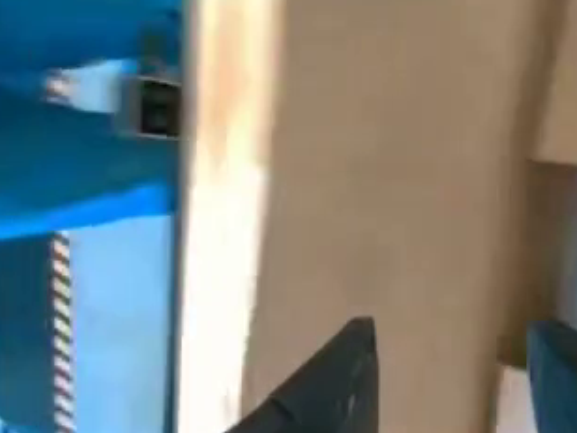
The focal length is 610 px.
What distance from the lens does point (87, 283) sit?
2063 mm

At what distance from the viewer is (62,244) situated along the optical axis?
207.0 cm

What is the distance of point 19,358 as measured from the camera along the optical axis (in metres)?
2.20

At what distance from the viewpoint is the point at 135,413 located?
78.95 inches

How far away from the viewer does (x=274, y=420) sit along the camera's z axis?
0.07 meters

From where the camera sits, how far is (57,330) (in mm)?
2064

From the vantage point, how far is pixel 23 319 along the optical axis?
2.18m

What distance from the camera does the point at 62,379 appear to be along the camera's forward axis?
2069 mm
